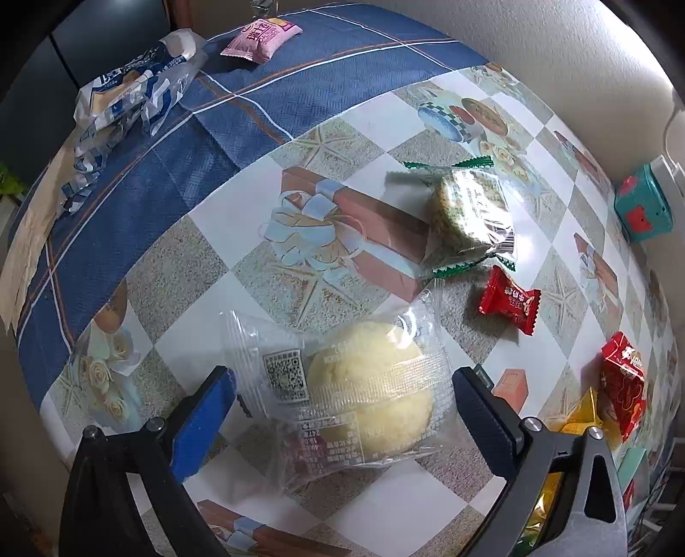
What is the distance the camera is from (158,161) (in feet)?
0.457

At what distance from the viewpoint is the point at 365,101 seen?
0.166 metres

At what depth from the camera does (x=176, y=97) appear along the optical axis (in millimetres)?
141

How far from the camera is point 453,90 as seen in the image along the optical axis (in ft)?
0.609

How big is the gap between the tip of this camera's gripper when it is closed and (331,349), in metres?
0.039

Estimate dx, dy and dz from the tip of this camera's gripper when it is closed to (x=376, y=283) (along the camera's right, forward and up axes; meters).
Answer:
(0.018, 0.004, 0.040)

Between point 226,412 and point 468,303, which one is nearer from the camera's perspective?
point 226,412

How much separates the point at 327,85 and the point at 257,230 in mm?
147

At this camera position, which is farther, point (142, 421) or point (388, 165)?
point (388, 165)

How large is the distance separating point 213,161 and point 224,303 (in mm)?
97

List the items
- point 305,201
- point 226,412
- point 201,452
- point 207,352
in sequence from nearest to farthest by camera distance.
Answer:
point 201,452, point 226,412, point 207,352, point 305,201

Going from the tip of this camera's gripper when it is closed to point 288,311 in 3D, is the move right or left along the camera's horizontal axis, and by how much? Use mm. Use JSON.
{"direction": "left", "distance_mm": 26}

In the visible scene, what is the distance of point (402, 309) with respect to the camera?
133 mm

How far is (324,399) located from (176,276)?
0.104m

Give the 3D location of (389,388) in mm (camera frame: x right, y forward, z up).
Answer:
(17, 87, -33)

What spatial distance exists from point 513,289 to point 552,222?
10.3 centimetres

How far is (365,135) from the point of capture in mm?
157

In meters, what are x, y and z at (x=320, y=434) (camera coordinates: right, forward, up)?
(-0.007, 0.084, -0.050)

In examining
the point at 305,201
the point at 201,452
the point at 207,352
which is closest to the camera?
the point at 201,452

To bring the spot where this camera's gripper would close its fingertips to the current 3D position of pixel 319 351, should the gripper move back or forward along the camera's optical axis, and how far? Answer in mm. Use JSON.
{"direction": "back", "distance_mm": 35}

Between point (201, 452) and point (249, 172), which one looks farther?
point (249, 172)

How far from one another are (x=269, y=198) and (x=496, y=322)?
0.152 metres

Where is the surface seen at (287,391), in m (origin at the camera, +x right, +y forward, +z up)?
(-0.020, 0.093, -0.036)

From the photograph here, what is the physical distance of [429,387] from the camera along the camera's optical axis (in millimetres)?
92

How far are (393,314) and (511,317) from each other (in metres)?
0.073

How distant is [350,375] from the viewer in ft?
0.293

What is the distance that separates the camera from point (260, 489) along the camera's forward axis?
105mm
